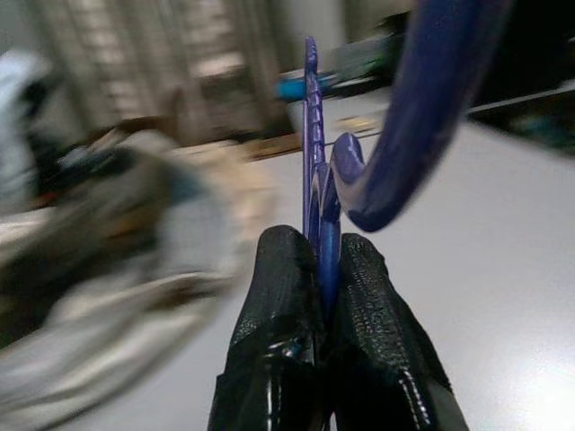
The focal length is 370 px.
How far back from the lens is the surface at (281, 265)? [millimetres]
It's roughly 72 mm from the lens.
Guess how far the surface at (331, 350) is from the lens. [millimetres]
I'd estimate 63 mm.
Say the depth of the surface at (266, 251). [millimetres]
Depth: 77 mm.
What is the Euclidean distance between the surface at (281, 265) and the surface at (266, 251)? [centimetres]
Estimated: 0.7 cm.
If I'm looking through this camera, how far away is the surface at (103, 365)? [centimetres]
Depth: 29.2 cm.
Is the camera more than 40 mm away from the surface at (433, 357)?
Yes.
